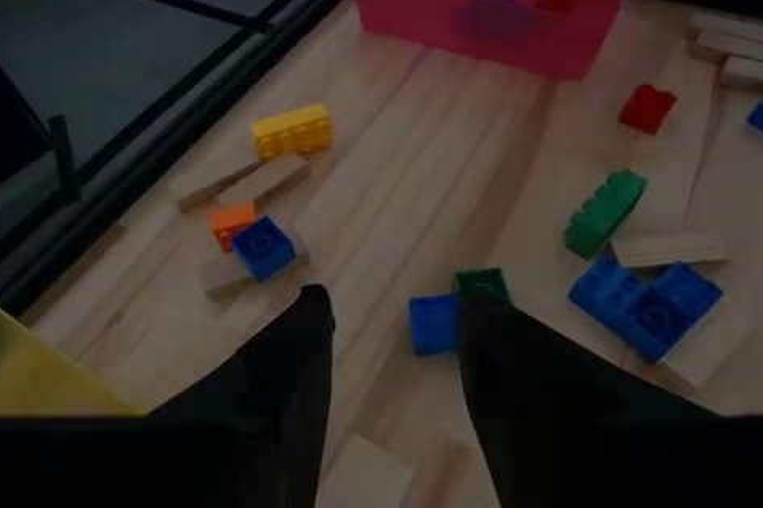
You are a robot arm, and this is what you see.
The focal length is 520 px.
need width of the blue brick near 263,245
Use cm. 3 centimetres
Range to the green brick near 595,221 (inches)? 14 inches
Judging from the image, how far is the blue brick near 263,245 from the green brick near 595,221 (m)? 0.22 metres
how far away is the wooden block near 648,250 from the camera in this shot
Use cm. 35 centimetres
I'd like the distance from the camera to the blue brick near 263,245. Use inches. 14 inches
